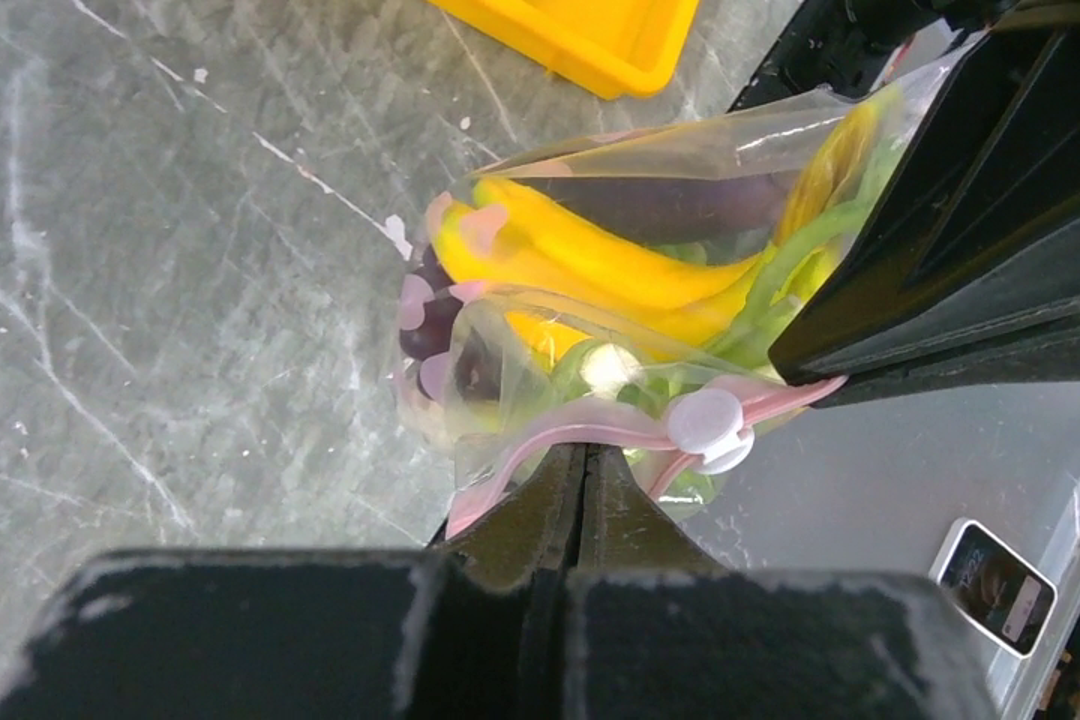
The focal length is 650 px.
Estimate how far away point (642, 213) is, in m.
0.188
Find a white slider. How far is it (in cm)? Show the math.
Pixel: (707, 428)
Endpoints: (692, 394), (729, 469)
Span in the image = sqrt((729 - 692)^2 + (469 - 394)^2) = 84 px
True span ≈ 1.7 cm
Distance from the camera = focal length * true span / span in the image = 650 * 1.7 / 84 = 13.2 cm
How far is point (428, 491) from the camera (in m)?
0.401
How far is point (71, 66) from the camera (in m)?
0.328
